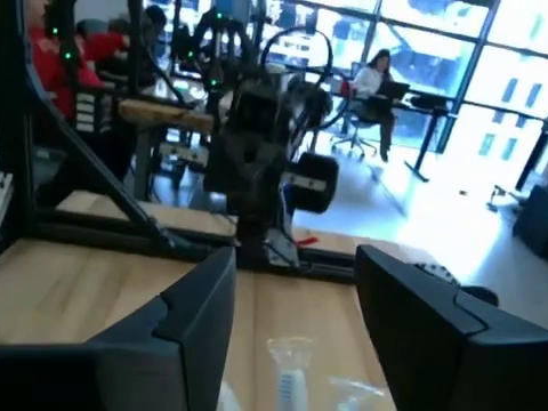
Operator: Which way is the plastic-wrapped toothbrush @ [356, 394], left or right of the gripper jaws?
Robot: It's right for the plastic-wrapped toothbrush @ [356, 394].
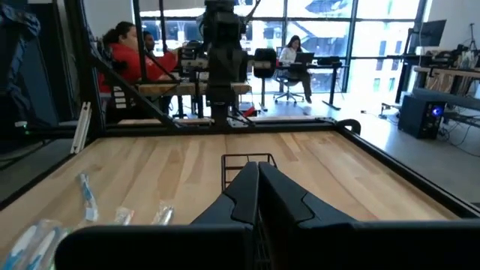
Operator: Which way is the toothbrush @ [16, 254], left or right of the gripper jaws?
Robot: It's left for the toothbrush @ [16, 254].
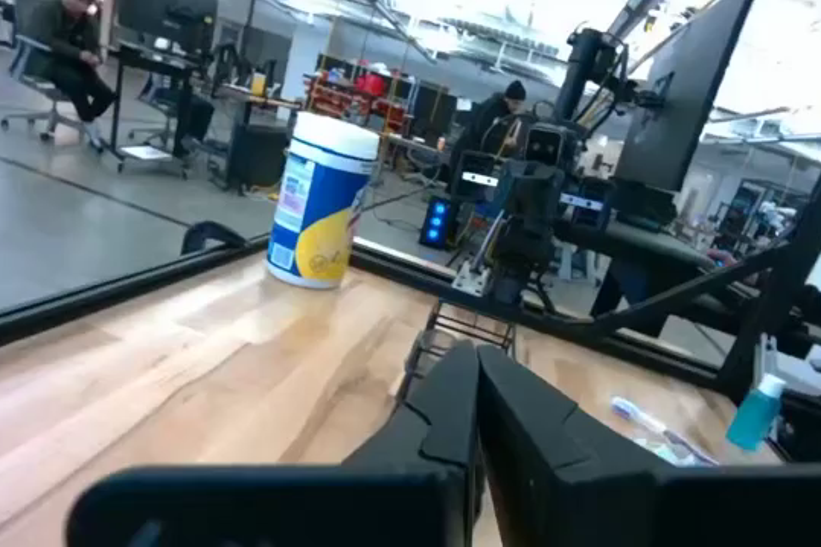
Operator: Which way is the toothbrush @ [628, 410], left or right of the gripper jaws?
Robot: It's right for the toothbrush @ [628, 410].
